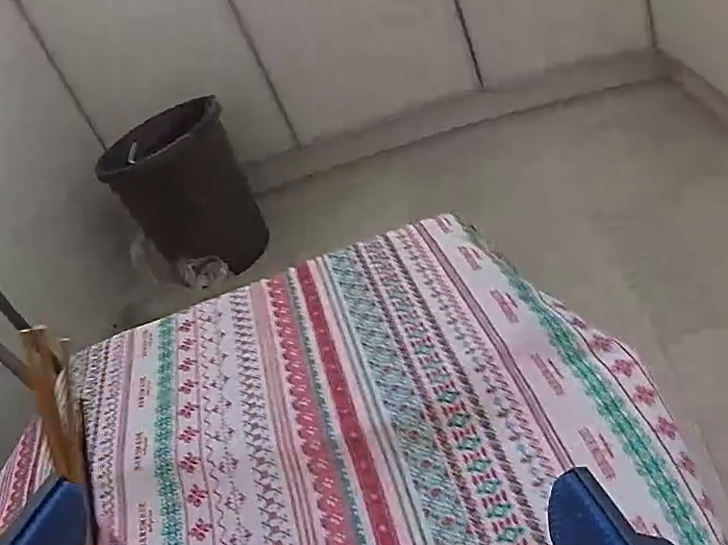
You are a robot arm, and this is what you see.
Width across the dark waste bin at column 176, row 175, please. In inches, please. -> 8 inches
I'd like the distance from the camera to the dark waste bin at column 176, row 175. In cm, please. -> 96 centimetres
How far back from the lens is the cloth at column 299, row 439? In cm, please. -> 41 centimetres
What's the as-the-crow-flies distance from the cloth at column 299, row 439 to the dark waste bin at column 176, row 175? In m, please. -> 0.68 metres
